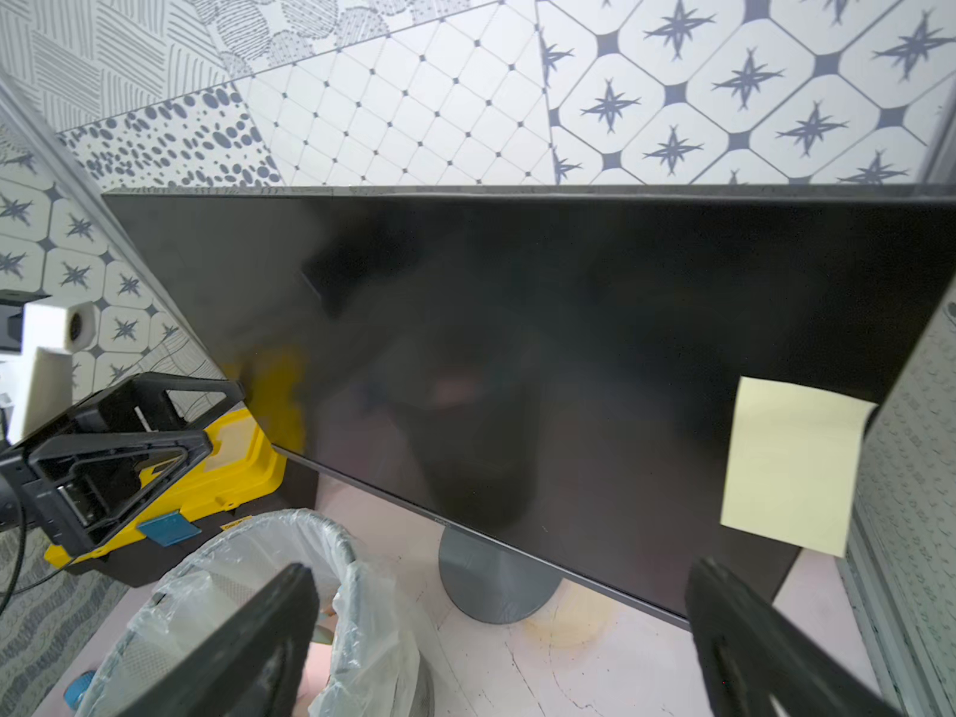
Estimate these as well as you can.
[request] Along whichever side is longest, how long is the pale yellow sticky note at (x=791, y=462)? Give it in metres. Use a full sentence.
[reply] The overall length of the pale yellow sticky note at (x=791, y=462) works out to 0.074 metres.
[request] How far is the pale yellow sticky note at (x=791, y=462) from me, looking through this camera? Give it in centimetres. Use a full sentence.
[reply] In this image, the depth of the pale yellow sticky note at (x=791, y=462) is roughly 19.7 centimetres.
